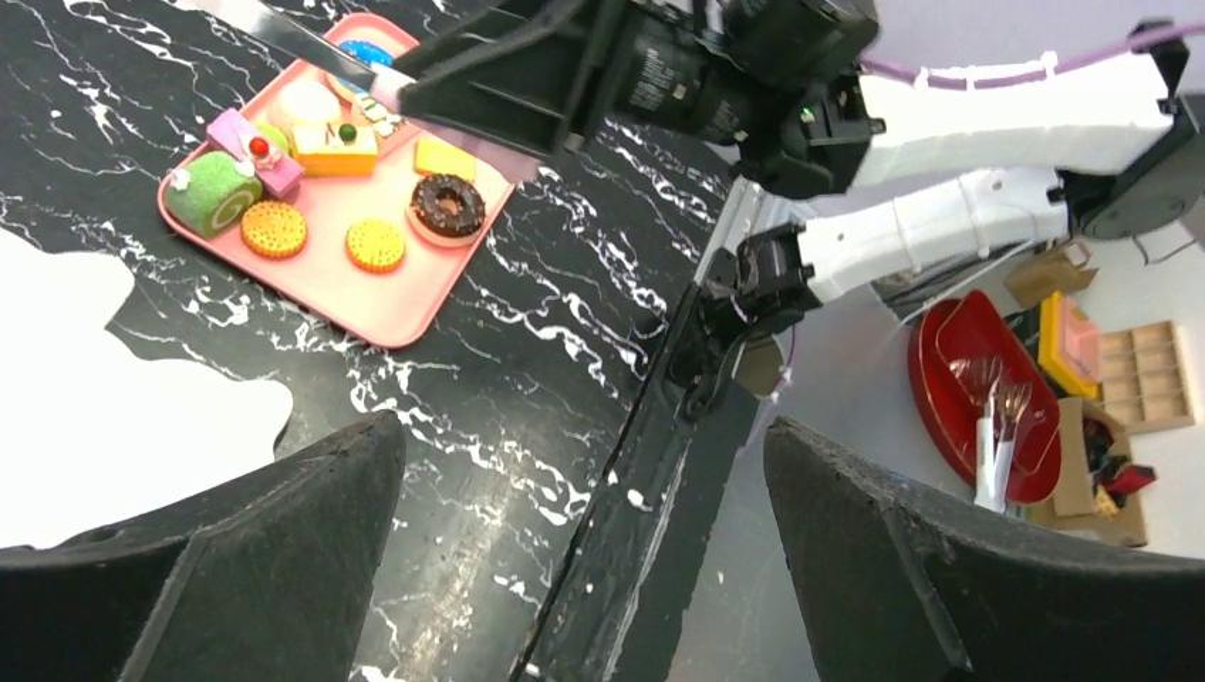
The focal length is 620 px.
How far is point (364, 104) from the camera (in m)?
0.53
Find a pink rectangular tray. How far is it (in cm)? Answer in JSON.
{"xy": [382, 306], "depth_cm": 50.8}
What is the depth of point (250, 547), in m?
0.08
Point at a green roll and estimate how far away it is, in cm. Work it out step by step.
Pixel: (211, 192)
Edge pixels: (180, 221), (238, 164)
Apparent size = √((238 - 180)² + (221 - 164)²) = 81 px
Actual size ≈ 5.8 cm
Distance from the camera = focal length × actual size / apparent size = 620 × 5.8 / 81 = 44.4 cm
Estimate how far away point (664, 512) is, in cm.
56.7
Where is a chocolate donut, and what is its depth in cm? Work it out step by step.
Pixel: (445, 212)
Edge pixels: (410, 201), (483, 220)
Apparent size = √((483 - 410)² + (220 - 201)²) = 75 px
Actual size ≈ 6.5 cm
Distance from the camera = focal length × actual size / apparent size = 620 × 6.5 / 75 = 53.7 cm
